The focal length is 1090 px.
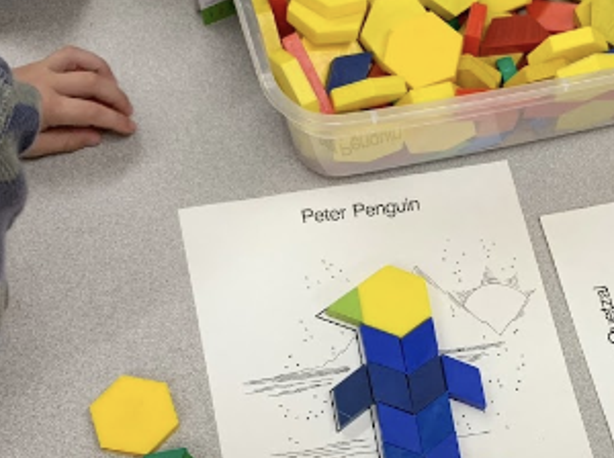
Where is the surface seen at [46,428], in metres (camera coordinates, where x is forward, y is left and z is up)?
(0.70, 0.16, -0.13)

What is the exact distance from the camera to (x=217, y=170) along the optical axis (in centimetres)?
81

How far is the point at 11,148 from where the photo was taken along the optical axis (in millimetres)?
570

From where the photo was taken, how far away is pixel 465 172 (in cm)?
80

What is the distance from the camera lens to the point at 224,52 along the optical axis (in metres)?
0.86

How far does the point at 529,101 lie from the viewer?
752 millimetres

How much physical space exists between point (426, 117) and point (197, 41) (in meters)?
0.21

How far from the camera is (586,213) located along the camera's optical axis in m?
0.78

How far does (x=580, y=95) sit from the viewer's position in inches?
30.0

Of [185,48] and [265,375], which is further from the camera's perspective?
[185,48]

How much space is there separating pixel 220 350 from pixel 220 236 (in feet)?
0.29

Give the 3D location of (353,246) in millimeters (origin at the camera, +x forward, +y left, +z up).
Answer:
(769, -33, -12)

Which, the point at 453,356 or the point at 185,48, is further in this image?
the point at 185,48

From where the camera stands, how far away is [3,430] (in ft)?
2.31

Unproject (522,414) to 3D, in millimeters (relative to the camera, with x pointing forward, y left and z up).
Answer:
(705, -143, -122)

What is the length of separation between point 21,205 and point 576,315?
1.21 feet

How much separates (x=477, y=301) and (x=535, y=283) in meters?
0.04

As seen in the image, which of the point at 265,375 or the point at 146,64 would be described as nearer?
the point at 265,375

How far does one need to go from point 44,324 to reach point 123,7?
0.89ft

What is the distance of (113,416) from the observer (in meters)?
0.70

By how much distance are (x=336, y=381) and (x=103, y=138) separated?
25 centimetres
